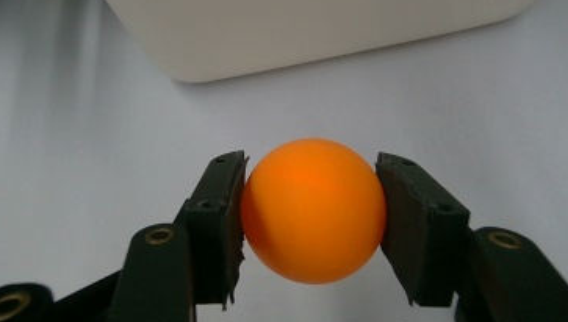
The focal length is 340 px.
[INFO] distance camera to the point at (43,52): 23 centimetres
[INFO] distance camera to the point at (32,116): 21 centimetres
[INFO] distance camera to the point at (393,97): 20 centimetres
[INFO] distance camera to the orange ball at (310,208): 7 centimetres
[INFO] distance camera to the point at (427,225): 7 centimetres
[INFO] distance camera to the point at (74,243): 18 centimetres
